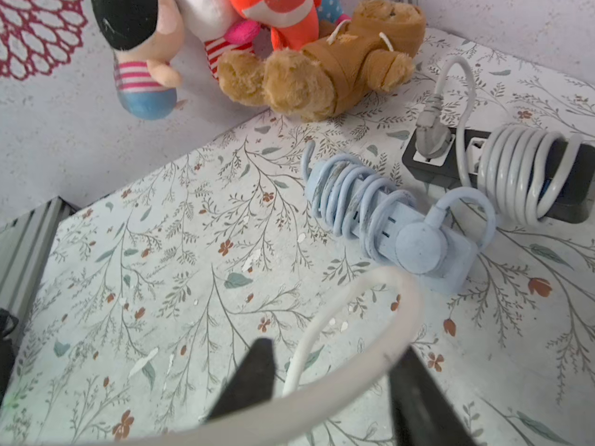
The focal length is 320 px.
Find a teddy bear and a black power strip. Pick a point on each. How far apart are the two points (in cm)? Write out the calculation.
Teddy bear: pixel (310, 84), depth ≈ 33.4 cm
Black power strip: pixel (571, 210), depth ≈ 22.9 cm
Difference across the image ≈ 22.7 cm
Depth difference = 33.4 − 22.9 = 10.5 cm
Straight-line distance = √(difference across the image² + depth difference²) = √(22.7² + 10.5²) = 25.0 cm
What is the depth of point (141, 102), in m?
0.423
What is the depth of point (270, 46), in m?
0.527
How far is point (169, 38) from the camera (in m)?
0.403
